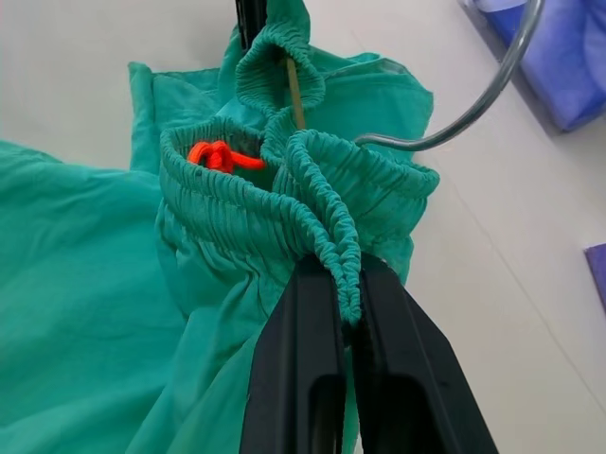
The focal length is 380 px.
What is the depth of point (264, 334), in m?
0.066
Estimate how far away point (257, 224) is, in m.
0.103
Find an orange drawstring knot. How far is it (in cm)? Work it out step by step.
Pixel: (216, 154)
Endpoints: (192, 147), (261, 169)
Size in pixels = √((261 − 192)² + (169 − 147)²) = 72 px
Actual size ≈ 2.6 cm
Depth = focal length × actual size ÷ size in pixels = 380 × 2.6 ÷ 72 = 13.7 cm
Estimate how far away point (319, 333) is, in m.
0.063
